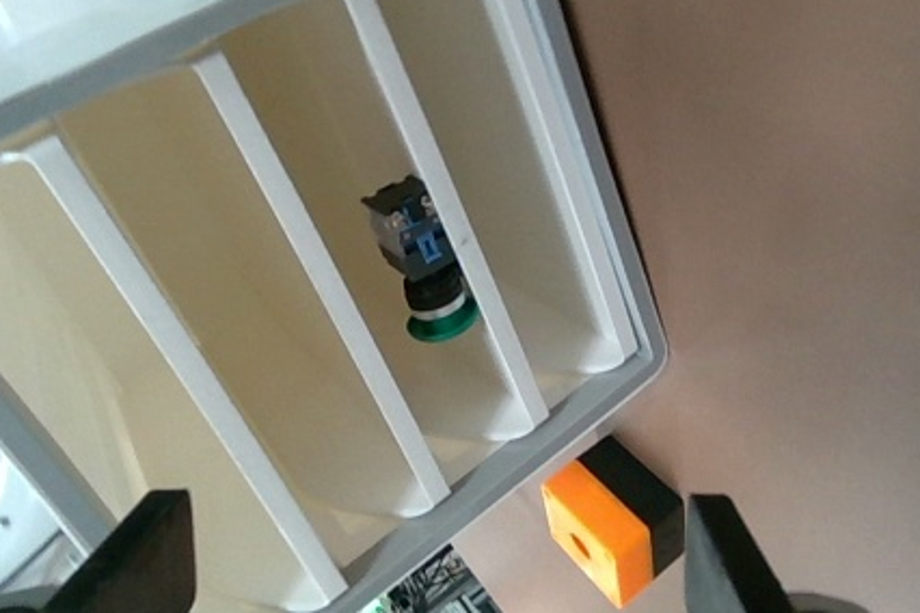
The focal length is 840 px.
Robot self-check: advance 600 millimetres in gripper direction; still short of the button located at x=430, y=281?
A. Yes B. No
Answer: B. No
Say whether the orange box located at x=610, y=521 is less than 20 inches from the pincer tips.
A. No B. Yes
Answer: B. Yes
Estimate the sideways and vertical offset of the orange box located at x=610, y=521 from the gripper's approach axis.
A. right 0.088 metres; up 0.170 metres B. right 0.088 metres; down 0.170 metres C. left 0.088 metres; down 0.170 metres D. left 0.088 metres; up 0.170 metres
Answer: B. right 0.088 metres; down 0.170 metres
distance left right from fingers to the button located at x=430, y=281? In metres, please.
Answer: Left 0.020 metres
